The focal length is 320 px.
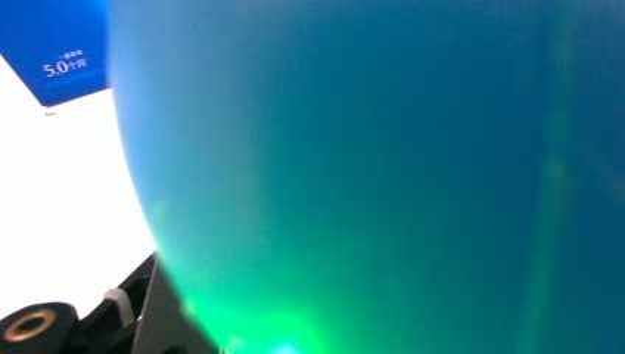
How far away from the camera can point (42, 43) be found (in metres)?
0.260

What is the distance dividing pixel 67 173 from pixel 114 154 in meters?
0.034

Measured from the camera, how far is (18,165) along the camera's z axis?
0.241 meters

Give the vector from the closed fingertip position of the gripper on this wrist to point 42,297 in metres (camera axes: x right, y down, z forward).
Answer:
(-0.156, 0.057, 0.061)

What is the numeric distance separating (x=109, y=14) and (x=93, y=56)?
0.132ft

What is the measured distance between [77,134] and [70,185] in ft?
0.192

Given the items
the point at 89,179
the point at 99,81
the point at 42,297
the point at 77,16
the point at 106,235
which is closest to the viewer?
the point at 42,297

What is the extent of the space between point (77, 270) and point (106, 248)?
1.8 cm

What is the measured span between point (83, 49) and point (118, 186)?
0.476ft

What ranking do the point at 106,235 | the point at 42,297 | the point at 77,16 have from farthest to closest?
the point at 77,16 → the point at 106,235 → the point at 42,297

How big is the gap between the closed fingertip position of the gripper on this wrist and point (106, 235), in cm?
16.3

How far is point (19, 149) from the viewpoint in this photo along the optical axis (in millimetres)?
252

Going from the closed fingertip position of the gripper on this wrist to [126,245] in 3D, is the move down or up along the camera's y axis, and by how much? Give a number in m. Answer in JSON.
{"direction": "down", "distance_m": 0.033}

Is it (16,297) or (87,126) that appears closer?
(16,297)

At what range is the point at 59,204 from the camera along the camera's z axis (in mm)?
215

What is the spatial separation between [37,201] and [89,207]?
0.039 m

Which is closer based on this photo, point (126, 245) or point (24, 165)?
point (126, 245)

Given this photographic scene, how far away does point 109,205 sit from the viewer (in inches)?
8.37

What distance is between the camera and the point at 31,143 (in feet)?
0.843

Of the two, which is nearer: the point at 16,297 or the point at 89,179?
the point at 16,297

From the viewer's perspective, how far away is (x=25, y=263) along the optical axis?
187 mm

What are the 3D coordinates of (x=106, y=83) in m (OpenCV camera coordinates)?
(-0.195, -0.090, 0.302)

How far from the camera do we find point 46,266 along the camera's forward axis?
18.5 cm

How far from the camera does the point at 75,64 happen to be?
0.918 ft

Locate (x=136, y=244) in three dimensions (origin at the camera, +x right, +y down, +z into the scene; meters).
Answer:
(-0.105, 0.040, 0.192)

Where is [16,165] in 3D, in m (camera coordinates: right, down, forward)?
(-0.223, -0.009, 0.241)
